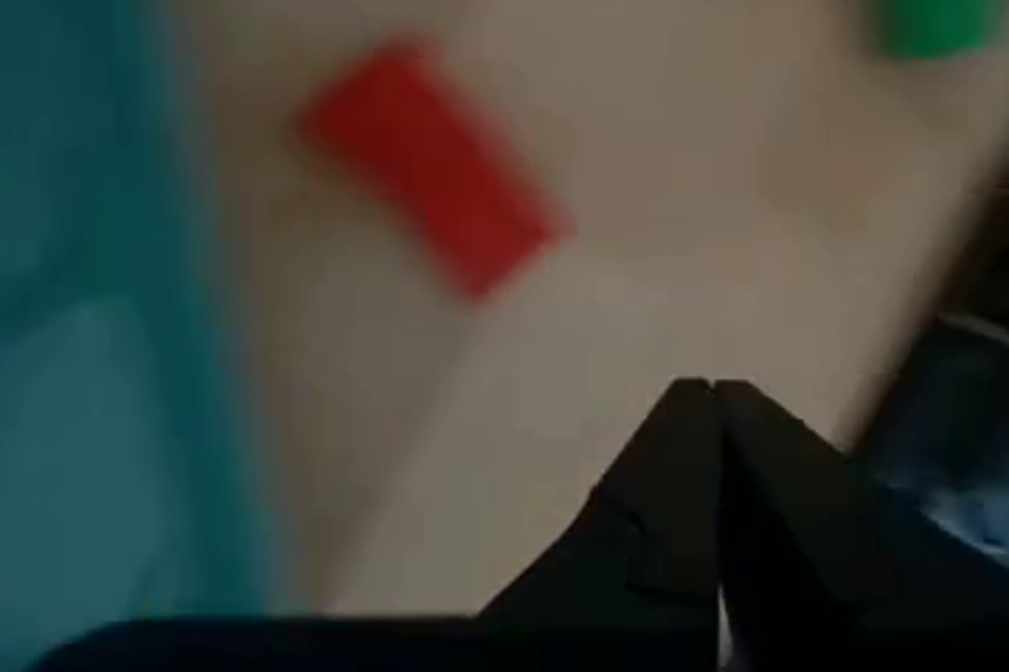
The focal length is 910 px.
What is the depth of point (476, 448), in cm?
23.8
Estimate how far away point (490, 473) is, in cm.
24.0
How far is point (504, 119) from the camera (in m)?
0.23
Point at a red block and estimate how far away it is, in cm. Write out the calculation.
Position in the image: (389, 122)
Edges: (349, 73), (516, 268)
Size in pixels = sqrt((516 - 349)^2 + (268 - 73)^2) = 257 px
Real size: about 5.7 cm
Distance from the camera = focal length * real size / size in pixels = 910 * 5.7 / 257 = 20.2 cm
